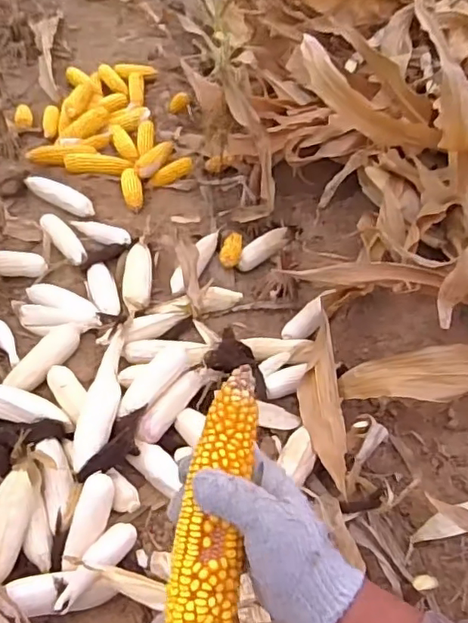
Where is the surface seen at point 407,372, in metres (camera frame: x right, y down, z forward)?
(0.317, 0.115, 0.995)

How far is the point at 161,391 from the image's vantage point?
40.34 inches

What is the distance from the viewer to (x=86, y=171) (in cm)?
166.9

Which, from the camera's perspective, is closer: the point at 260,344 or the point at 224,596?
the point at 224,596

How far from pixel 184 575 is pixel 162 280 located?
1031 mm

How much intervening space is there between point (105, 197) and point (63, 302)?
0.440 m

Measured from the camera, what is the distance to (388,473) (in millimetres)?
1045

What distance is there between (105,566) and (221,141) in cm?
114.0

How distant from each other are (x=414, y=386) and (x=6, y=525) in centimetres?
73.1

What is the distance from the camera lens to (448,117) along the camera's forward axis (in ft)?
3.401

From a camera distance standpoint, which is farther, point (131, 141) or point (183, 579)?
point (131, 141)

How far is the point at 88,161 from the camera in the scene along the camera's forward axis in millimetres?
1667

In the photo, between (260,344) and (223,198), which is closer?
(260,344)

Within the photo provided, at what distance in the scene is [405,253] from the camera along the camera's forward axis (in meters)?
1.130

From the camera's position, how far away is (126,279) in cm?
132.7

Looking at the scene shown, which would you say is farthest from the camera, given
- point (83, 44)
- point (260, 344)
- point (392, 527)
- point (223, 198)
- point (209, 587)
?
point (83, 44)

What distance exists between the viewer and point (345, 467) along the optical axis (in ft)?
3.055

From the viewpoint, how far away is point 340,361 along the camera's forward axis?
1.225 m

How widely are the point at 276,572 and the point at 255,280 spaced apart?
1138 millimetres

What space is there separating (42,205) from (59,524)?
96.8 centimetres

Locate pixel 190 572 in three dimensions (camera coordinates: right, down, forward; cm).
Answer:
(-3.0, 17.6, 34.9)

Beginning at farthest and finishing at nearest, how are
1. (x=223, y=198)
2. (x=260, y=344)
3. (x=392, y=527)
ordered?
(x=223, y=198) → (x=260, y=344) → (x=392, y=527)

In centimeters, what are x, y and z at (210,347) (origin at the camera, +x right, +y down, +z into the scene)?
(-4.7, 8.0, 113.4)
